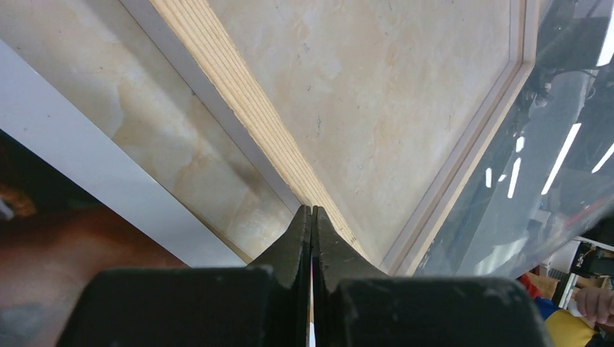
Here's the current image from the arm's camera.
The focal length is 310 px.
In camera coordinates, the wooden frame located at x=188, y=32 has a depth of 4.0 in.
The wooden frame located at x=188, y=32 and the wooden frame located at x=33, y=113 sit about 1.9 in from each other.
